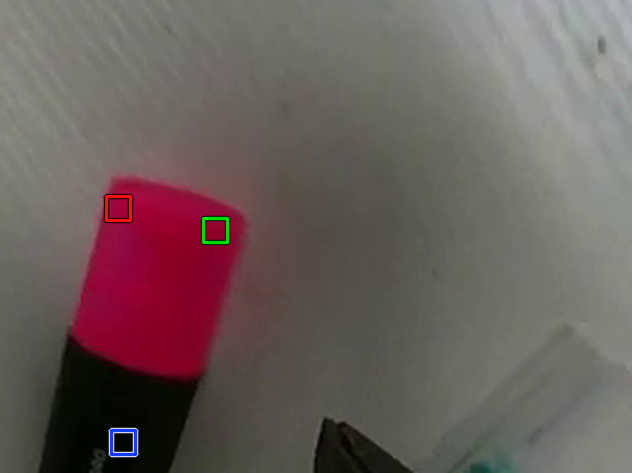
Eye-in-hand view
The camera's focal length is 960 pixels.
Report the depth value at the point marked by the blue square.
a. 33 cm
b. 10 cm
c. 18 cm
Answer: c
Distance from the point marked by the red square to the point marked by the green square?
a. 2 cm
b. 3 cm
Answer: a
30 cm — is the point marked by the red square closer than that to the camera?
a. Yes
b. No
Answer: a
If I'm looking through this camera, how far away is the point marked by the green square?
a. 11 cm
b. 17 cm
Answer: b
